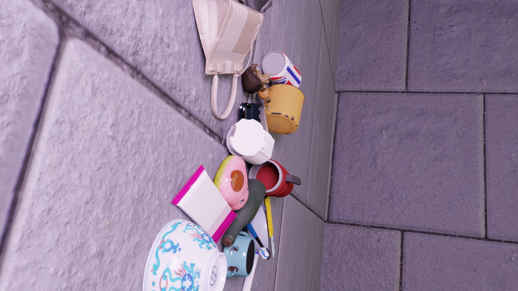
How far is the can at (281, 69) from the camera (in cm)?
96.3
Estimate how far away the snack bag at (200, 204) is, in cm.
61.1
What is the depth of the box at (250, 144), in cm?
73.0
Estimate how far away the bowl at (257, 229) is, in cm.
83.0
